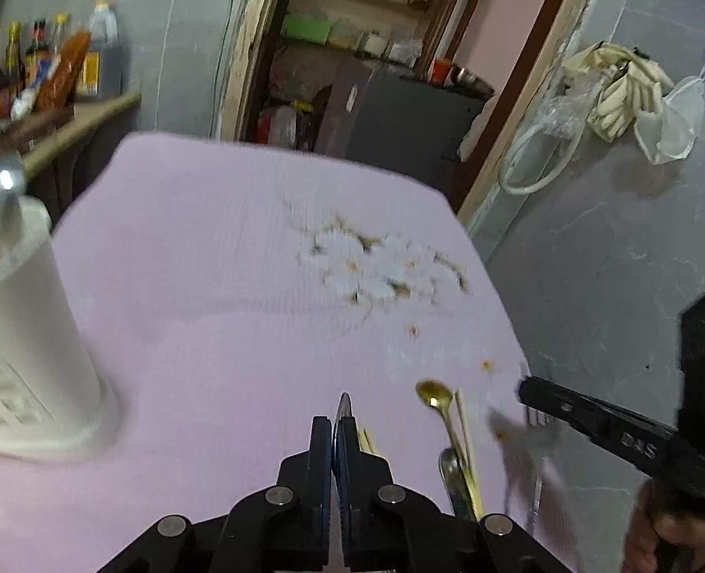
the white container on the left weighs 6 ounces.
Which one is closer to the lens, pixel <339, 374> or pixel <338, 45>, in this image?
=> pixel <339, 374>
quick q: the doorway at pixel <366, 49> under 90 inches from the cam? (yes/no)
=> yes
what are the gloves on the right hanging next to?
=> a white face mask
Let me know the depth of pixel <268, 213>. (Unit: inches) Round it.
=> 14 inches
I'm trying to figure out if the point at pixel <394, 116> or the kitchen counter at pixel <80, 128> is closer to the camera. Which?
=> the kitchen counter
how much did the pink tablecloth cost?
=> can't tell the price from a photo.
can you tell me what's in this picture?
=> a gripper is reaching over a table with a pink flowered cloth, some spoons and a fork on it, with a white container on the left and a doorway behind.
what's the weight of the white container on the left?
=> it weighs 6 ounces.
